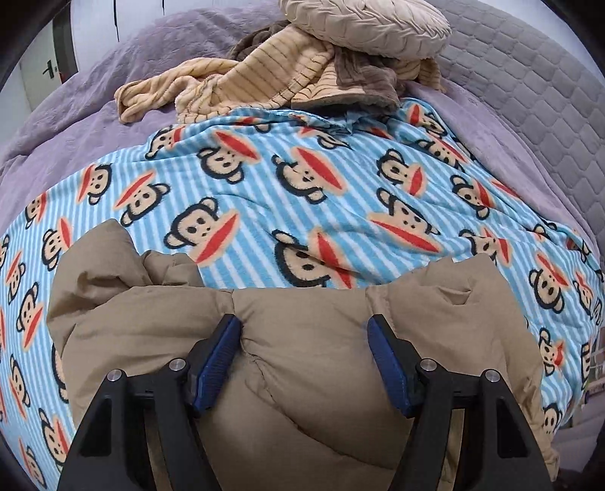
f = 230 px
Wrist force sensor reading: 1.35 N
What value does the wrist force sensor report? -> 1.35 N
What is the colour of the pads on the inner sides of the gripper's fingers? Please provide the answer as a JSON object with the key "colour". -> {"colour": "blue"}
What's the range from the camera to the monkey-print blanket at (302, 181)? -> About 9.2 inches
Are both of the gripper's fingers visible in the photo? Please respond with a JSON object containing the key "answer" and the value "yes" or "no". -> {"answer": "yes"}
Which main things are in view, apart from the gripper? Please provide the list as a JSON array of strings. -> ["puffy khaki fabric item", "monkey-print cloth", "purple bedding", "striped beige cloth", "round cream-coloured pleated object", "grey quilted surface"]
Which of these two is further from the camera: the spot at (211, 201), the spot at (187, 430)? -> The spot at (211, 201)
